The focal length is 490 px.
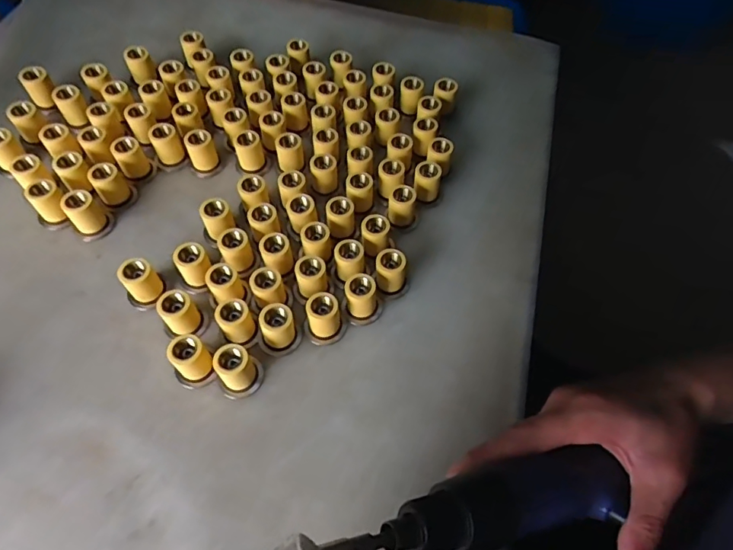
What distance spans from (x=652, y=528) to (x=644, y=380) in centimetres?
8.8

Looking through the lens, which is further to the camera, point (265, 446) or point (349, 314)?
point (349, 314)

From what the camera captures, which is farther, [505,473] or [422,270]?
[422,270]

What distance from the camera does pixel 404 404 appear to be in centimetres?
33.4

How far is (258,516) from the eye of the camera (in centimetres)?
28.9

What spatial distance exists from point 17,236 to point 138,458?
21.2 centimetres

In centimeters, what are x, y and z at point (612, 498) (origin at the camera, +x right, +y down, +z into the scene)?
(13.8, 12.5, 26.7)

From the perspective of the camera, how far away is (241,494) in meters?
0.30

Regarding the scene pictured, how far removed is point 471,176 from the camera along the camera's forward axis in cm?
44.6

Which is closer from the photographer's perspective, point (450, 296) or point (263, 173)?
point (450, 296)

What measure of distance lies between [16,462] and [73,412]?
3.9cm

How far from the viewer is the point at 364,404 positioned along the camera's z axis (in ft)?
1.09

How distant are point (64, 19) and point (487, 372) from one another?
0.56 m

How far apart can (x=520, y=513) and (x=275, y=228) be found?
258 millimetres

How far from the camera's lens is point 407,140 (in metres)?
0.43

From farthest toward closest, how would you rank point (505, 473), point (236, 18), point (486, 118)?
point (236, 18), point (486, 118), point (505, 473)

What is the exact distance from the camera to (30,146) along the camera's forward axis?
448mm

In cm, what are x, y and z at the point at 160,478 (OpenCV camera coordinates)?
(-12.7, 12.6, 31.0)

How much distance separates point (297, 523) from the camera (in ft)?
0.93

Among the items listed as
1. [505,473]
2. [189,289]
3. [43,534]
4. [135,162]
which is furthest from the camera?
[135,162]

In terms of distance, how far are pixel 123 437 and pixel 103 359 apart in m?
0.06

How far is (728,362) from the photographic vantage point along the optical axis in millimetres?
310

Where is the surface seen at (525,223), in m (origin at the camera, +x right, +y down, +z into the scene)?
(0.142, -0.046, 0.426)
